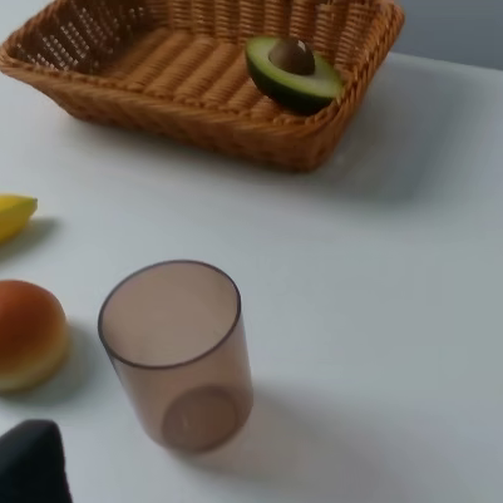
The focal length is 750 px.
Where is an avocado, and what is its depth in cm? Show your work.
Position in the image: (292, 75)
Opposite edges: (270, 95), (309, 48)
Span in the image = sqrt((309 - 270)^2 + (95 - 48)^2) = 61 px
True span ≈ 4.8 cm
Distance = focal length * true span / span in the image = 750 * 4.8 / 61 = 59.0 cm
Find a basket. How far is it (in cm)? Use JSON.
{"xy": [137, 50], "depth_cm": 69.2}
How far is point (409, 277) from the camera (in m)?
0.51
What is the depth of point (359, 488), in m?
0.41
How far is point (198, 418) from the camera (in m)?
0.39
